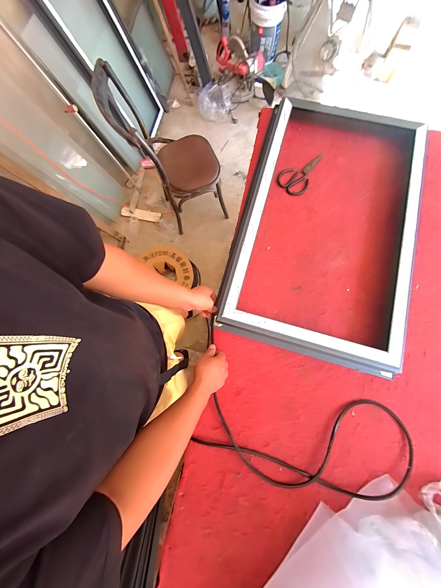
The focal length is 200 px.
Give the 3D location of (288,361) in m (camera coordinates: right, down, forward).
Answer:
(0.213, 0.214, 0.615)

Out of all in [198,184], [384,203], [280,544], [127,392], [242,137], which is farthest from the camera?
[242,137]

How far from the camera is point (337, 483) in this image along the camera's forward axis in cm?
55.0

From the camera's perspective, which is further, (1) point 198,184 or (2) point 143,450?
(1) point 198,184

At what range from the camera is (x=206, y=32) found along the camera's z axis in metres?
1.767

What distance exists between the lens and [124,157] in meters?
1.621

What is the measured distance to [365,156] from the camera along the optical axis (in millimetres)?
742

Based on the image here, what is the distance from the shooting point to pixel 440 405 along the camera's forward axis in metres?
0.587

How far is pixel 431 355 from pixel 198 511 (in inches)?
32.74

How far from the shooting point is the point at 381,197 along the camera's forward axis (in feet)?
2.341

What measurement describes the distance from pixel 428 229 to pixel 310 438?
0.820 meters

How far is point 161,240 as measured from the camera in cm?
158.5

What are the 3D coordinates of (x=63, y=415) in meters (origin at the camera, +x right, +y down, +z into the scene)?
(-0.171, 0.133, 0.214)

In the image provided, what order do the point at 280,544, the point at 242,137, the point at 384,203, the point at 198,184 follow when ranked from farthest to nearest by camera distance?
1. the point at 242,137
2. the point at 198,184
3. the point at 384,203
4. the point at 280,544

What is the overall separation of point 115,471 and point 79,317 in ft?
0.850

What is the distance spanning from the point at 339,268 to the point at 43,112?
5.900 feet

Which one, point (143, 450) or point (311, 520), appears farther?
point (311, 520)

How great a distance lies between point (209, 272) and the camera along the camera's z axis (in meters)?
1.514

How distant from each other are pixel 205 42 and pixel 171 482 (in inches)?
138.48

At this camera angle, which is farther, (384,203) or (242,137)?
(242,137)

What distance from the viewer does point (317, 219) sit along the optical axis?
2.328 ft

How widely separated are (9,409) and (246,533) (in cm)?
70.4

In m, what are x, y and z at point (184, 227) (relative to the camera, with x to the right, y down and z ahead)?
(-0.303, -0.552, 1.635)
